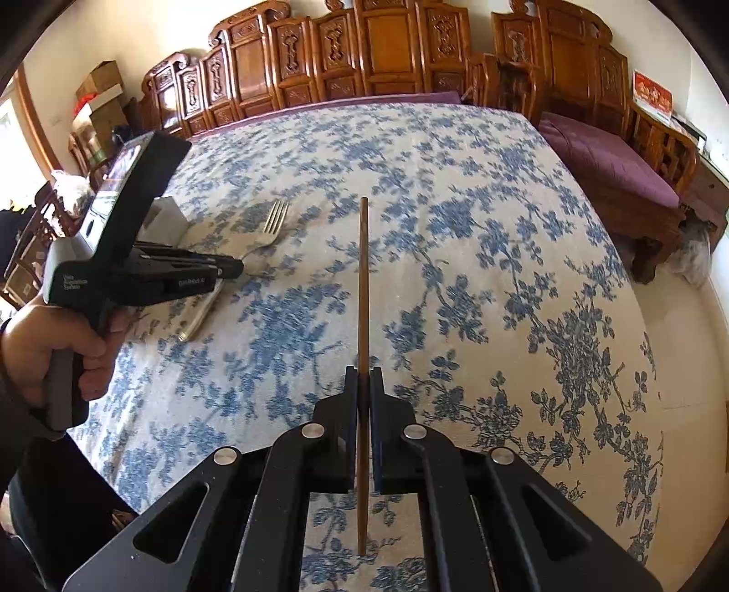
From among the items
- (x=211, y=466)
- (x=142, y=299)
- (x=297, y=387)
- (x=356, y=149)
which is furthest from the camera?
(x=356, y=149)

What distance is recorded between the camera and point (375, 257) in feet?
0.794

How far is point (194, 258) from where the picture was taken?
0.204 m

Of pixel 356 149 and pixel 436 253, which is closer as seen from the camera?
pixel 436 253

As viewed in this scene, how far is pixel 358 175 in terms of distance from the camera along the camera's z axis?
0.330 meters

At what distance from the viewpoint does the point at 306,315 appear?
217mm

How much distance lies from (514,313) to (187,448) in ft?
0.880

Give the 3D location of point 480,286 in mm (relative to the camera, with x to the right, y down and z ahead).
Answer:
(93, -17, 209)

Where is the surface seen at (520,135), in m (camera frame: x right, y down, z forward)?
(0.287, -0.314, 0.381)

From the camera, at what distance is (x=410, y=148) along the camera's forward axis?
1.196 ft

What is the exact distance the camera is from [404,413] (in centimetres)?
8.3

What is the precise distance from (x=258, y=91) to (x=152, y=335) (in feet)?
4.702

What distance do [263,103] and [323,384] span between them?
4.941 ft

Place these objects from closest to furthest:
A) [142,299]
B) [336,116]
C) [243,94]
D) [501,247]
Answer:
[142,299] < [501,247] < [336,116] < [243,94]

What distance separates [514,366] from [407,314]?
0.086 metres

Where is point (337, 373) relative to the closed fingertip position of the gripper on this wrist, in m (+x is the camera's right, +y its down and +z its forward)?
(-0.018, 0.008, 0.056)

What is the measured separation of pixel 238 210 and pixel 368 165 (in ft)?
0.603

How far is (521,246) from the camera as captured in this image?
228mm

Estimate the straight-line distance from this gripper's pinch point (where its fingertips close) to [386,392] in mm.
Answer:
48

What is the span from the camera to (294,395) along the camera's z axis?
18.0cm

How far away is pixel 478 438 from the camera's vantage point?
147 mm

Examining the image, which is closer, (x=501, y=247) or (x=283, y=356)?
(x=283, y=356)

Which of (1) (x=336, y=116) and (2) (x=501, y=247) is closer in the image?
(2) (x=501, y=247)

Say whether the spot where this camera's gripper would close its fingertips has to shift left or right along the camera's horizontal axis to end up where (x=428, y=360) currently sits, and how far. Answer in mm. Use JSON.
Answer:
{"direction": "right", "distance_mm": 42}

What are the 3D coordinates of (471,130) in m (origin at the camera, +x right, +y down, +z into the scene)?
(0.191, -0.310, 0.395)

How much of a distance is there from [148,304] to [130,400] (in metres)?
0.149

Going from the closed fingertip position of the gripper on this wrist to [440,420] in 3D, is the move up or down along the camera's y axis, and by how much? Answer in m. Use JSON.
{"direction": "down", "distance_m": 0.032}
